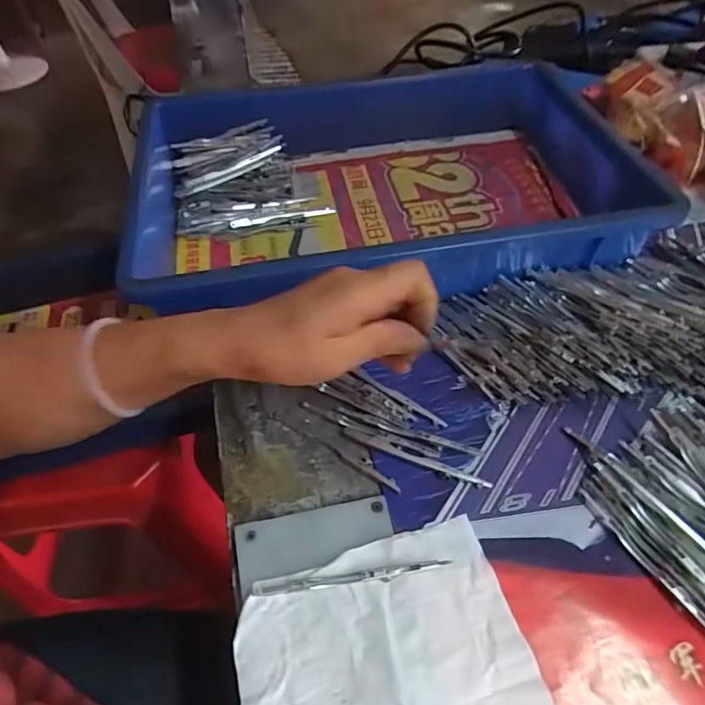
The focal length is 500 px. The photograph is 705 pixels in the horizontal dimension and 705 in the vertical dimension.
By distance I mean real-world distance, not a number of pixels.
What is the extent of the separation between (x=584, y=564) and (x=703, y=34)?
0.71 m

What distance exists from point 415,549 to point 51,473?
42.3 cm

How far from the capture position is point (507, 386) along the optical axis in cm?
36.5

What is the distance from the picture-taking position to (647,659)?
26.2 cm

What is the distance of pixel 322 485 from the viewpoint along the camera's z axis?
0.33m

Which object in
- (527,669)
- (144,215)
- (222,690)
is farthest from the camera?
(144,215)

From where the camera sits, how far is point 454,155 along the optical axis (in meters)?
0.56

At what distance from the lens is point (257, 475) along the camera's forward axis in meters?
0.33

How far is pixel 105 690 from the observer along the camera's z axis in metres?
0.36

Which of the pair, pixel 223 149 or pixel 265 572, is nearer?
pixel 265 572

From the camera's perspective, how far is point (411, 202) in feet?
1.68

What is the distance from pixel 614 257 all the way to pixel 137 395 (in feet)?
1.29

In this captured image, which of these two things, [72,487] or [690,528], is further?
[72,487]

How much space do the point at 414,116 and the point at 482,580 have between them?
501 mm

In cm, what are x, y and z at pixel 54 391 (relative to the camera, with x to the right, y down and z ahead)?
(-18.4, 2.4, 30.7)

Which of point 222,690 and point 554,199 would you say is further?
point 554,199

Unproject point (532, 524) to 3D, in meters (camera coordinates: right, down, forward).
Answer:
(0.112, 0.107, 0.308)

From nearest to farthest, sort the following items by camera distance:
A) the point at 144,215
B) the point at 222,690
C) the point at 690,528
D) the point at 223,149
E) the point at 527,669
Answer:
the point at 527,669, the point at 690,528, the point at 222,690, the point at 144,215, the point at 223,149

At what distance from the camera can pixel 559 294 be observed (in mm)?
394

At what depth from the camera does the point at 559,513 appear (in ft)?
1.02

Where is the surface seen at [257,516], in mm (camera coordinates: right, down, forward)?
(-60, 103, 314)

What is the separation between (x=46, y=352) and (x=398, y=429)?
0.754ft

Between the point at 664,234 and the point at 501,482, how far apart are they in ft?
1.01
